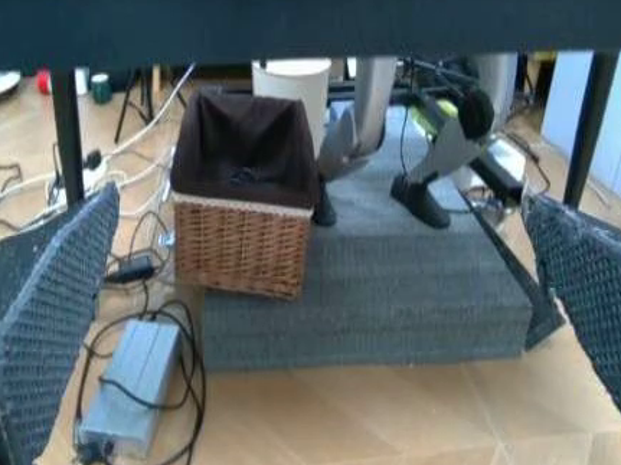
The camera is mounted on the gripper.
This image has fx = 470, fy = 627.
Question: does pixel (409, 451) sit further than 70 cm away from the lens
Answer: Yes.

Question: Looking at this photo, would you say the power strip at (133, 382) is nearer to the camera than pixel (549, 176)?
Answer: Yes.

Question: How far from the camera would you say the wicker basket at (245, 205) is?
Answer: About 99.1 cm.

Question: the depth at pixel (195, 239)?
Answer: About 102.3 cm.

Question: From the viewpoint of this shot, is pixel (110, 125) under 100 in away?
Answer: Yes.

